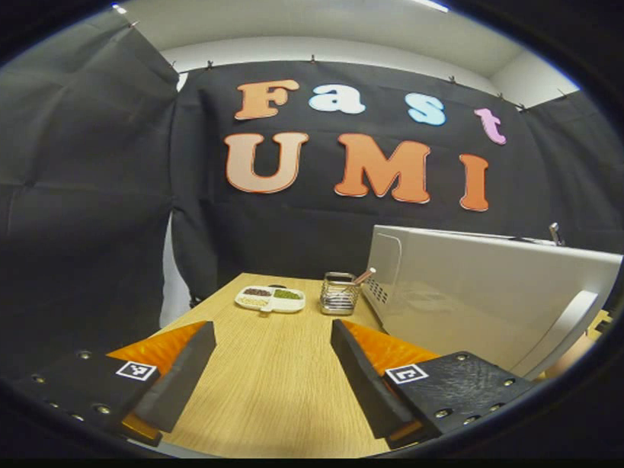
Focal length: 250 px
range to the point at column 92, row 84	0.412 m.
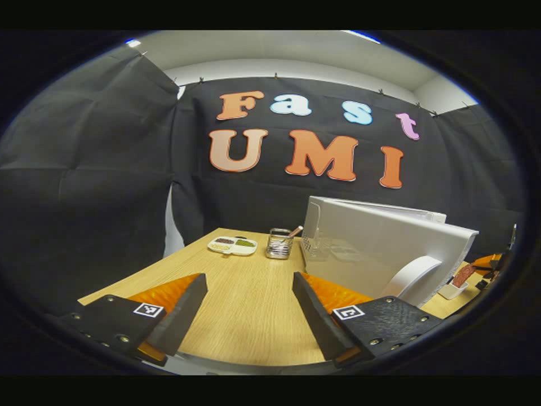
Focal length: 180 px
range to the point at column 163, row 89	0.851 m.
